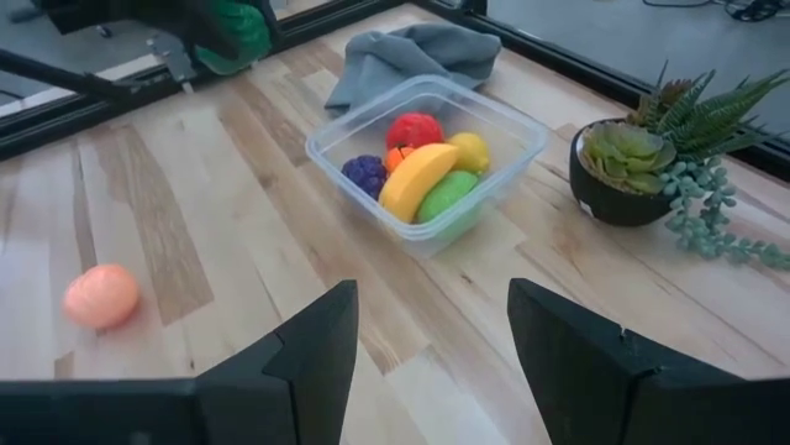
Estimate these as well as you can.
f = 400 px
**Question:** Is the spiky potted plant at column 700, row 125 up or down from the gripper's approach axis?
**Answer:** up

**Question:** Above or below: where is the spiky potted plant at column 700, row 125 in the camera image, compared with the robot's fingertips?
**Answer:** above

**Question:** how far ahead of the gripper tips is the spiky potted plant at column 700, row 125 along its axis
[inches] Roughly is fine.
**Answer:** 8 in

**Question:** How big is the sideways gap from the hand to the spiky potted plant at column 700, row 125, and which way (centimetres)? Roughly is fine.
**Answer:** right: 21 cm

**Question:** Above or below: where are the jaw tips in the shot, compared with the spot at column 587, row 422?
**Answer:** above

